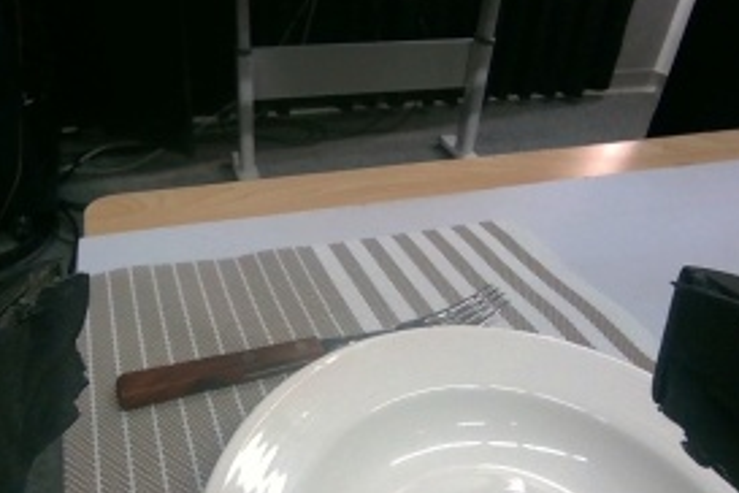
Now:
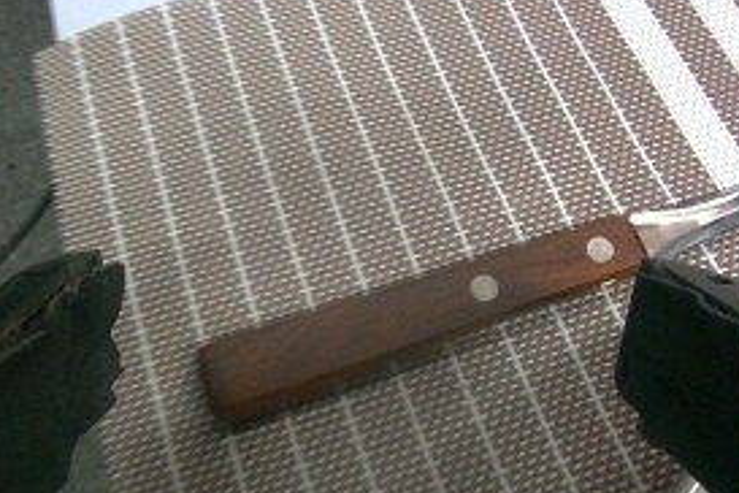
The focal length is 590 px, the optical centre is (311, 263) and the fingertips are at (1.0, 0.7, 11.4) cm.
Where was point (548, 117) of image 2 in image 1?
[296, 312]
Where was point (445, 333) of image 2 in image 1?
[229, 373]
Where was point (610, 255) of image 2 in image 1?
[306, 348]
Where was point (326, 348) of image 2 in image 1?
[174, 372]
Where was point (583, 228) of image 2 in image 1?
[298, 340]
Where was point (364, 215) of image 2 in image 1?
[205, 342]
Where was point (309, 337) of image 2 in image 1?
[168, 369]
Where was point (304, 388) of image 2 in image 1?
[162, 393]
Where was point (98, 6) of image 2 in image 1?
[99, 268]
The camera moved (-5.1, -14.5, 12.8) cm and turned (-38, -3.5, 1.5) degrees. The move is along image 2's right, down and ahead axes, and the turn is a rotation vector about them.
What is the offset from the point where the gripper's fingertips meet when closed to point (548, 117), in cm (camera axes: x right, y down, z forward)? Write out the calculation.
Same point in image 1: (296, 312)
Lens distortion: small
Corrected for the turn = (296, 312) rotated by (38, 3.5, -1.5) degrees = (330, -124)
Parallax in y = -124 − 117 = -241 px
Pixels from centre = -124 − 263 = -387 px
Depth = (focal length × move down − pixels from centre × move ahead) ÷ parallax = (590 × (-14.5) − (-387) × 12.8) ÷ (-241) = (-8555 − (-4953.6)) ÷ (-241) = -3601.4 ÷ (-241) = 14.9 cm
Right of the camera = (x − centre x) × depth ÷ focal length = (548 − 311) × 14.9 ÷ 590 = 6.0 cm
Down from the camera = (y − centre y) × depth ÷ focal length = (117 − 263) × 14.9 ÷ 590 = -3.7 cm
Offset = (right, down, depth) − fingertips = (6.0, -3.7, 14.9) − (1.0, 0.7, 11.4) = (5.0, -4.4, 3.5) cm
Between the fingers? no
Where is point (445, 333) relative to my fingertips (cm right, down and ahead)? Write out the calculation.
Same point in image 1: (229, 373)
Lens distortion: small
Corrected for the turn = (229, 373) rotated by (38, 3.5, -1.5) degrees = (258, -41)
Parallax in y = -41 − 333 = -374 px
Pixels from centre = -41 − 263 = -304 px
Depth = (focal length × move down − pixels from centre × move ahead) ÷ parallax = (590 × (-14.5) − (-304) × 12.8) ÷ (-374) = (-8555 − (-3891.2)) ÷ (-374) = -4663.8 ÷ (-374) = 12.5 cm
Right of the camera = (x − centre x) × depth ÷ focal length = (445 − 311) × 12.5 ÷ 590 = 2.8 cm
Down from the camera = (y − centre y) × depth ÷ focal length = (333 − 263) × 12.5 ÷ 590 = 1.5 cm
Offset = (right, down, depth) − fingertips = (2.8, 1.5, 12.5) − (1.0, 0.7, 11.4) = (1.8, 0.8, 1.1) cm
Between the fingers? maybe
